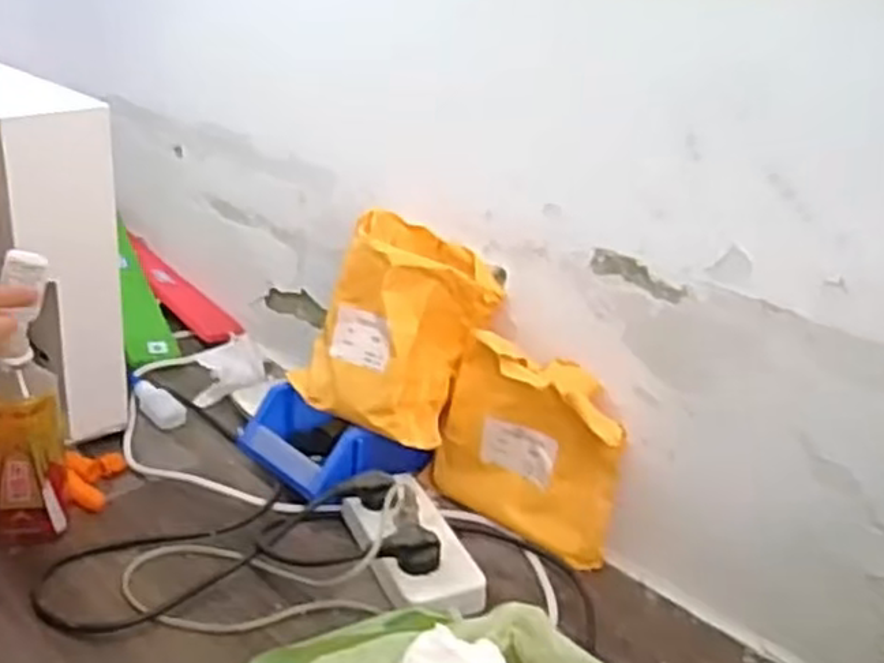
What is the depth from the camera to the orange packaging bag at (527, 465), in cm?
79.6
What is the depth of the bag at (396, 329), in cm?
84.5
